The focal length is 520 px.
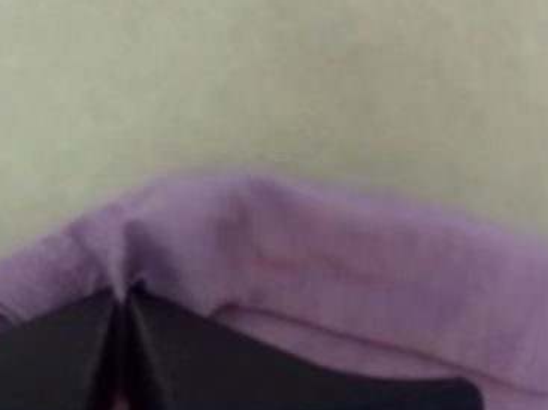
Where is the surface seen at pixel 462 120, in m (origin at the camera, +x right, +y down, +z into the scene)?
(0.061, -0.025, 0.155)

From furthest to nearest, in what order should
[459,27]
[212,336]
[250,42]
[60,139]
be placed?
1. [459,27]
2. [250,42]
3. [60,139]
4. [212,336]

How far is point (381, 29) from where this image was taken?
0.518 ft

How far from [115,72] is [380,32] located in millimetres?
84

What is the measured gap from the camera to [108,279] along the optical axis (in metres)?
0.106

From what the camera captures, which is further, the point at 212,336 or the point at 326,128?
the point at 326,128

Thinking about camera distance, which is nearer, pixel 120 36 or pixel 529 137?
pixel 120 36

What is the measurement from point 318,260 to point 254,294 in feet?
0.058

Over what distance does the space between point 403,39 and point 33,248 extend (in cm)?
12.7

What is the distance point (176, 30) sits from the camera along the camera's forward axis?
14.2 cm

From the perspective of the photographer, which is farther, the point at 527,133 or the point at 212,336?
the point at 527,133

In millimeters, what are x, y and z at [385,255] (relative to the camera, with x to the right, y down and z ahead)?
(29, 13, 130)

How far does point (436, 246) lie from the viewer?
133 millimetres

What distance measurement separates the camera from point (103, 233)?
0.109m

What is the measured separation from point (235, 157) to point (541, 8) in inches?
5.87

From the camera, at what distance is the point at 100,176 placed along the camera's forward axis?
12.5 cm

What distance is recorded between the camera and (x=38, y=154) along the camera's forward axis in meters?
0.123

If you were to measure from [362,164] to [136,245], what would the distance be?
67 mm

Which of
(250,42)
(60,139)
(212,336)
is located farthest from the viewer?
(250,42)

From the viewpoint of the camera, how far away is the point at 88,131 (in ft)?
0.420

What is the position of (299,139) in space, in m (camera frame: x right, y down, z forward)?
(0.007, -0.018, 0.140)

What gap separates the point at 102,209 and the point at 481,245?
102 mm

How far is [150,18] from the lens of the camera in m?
0.141
